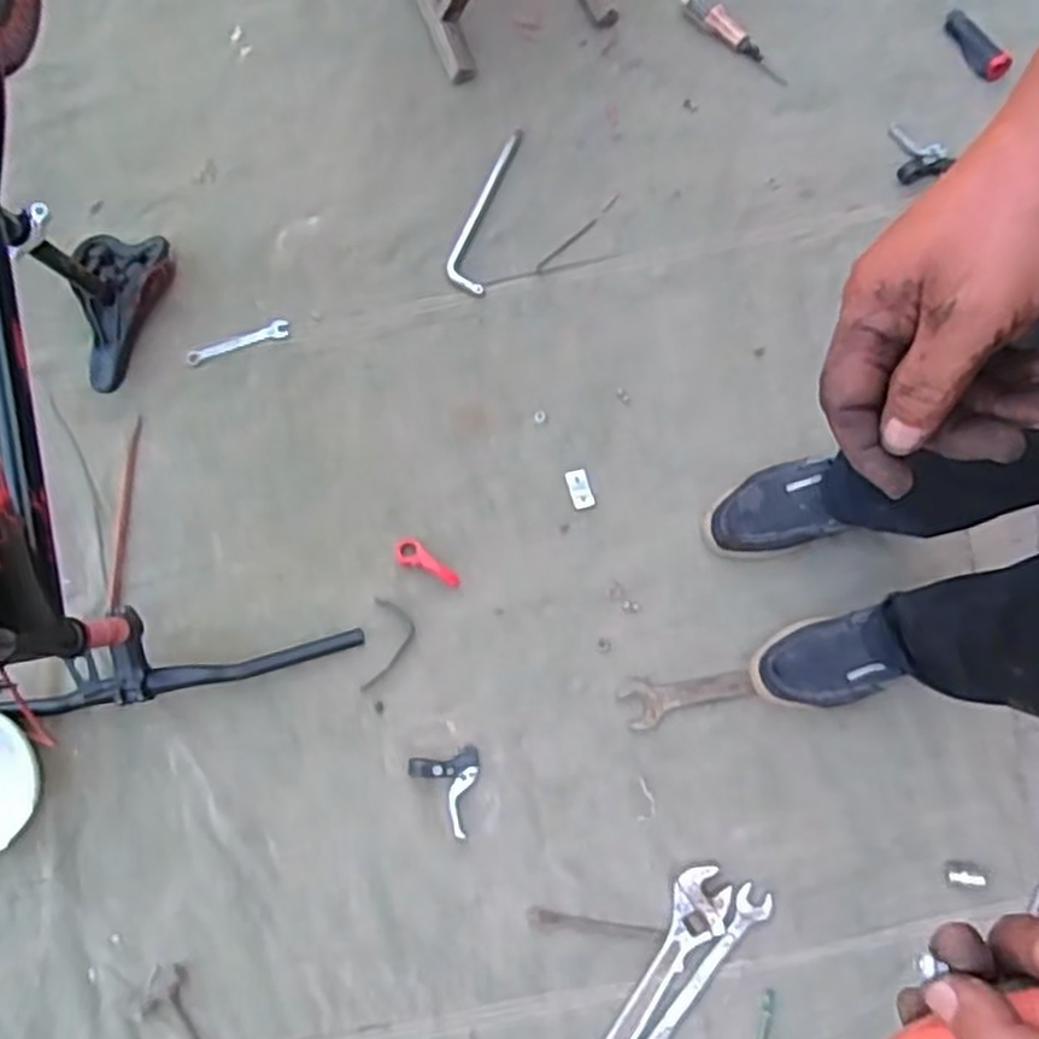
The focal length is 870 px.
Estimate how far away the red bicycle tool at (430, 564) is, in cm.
111.2
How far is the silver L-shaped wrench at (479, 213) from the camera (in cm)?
120.5
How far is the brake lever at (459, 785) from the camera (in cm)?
104.6
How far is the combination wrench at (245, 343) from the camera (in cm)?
118.4
